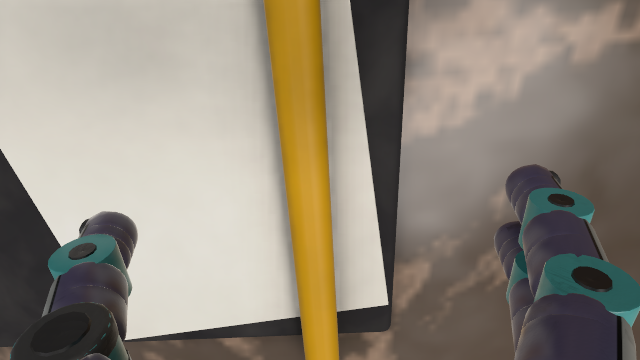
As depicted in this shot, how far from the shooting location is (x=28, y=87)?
0.17 metres

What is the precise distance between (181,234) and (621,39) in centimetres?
24.3

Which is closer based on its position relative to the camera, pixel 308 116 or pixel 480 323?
pixel 308 116

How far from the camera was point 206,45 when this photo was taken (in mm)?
167

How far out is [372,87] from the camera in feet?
0.58

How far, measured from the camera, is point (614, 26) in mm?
179

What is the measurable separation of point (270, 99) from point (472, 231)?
0.479 ft

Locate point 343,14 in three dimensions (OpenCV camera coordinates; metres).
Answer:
(0.010, -0.070, 0.162)

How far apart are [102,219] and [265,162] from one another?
0.09 metres

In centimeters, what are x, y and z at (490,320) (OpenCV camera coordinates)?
(12.0, 9.9, 27.0)

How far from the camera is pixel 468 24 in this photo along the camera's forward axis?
17.8 cm

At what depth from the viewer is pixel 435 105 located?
196 millimetres

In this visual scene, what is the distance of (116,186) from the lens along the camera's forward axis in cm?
20.0

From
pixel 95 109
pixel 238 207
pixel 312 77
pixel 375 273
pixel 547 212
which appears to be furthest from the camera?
pixel 375 273

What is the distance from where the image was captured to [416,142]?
206 mm

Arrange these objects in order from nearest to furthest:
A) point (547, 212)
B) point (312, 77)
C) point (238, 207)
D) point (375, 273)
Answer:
1. point (547, 212)
2. point (312, 77)
3. point (238, 207)
4. point (375, 273)

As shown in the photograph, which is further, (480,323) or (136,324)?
(480,323)

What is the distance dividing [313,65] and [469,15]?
0.08 metres

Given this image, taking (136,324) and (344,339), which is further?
(344,339)

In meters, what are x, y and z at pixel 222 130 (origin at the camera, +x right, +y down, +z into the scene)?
(-0.047, -0.024, 0.186)

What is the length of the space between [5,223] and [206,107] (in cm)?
13.8

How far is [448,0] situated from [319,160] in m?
0.09

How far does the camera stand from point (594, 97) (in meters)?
0.20
